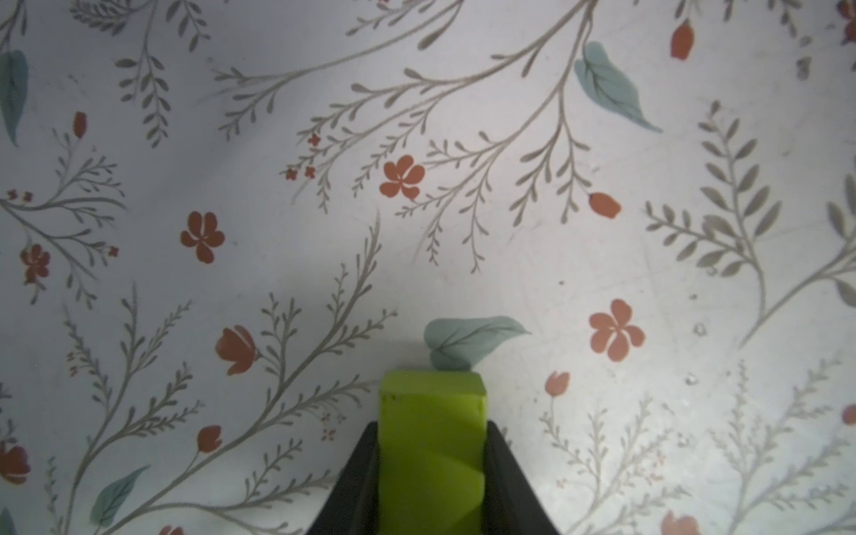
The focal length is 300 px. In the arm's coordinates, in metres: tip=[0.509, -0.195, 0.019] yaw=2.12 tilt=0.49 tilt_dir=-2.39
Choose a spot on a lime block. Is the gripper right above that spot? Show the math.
Lime block: pixel (433, 467)
Where the gripper would land: (427, 436)
Gap right in the image ≈ 0.003 m
Gap up in the image ≈ -0.001 m
Image right, in the arm's axes = (cos(yaw), sin(yaw)) = (cos(2.12), sin(2.12)) = (-0.522, 0.853)
Image up, in the arm's axes = (-sin(yaw), cos(yaw)) = (-0.853, -0.522)
Move = gap right * image right + gap up * image up = 0.003 * (-0.522, 0.853) + (-0.001) * (-0.853, -0.522) = (-0.001, 0.003) m
Target = tip + move = (0.509, -0.195) + (-0.001, 0.003) = (0.508, -0.192) m
Distance to move = sqrt((-0.001)^2 + 0.003^2) = 0.003 m
Lined up (within 0.02 m)? 0.003 < 0.02, so yes
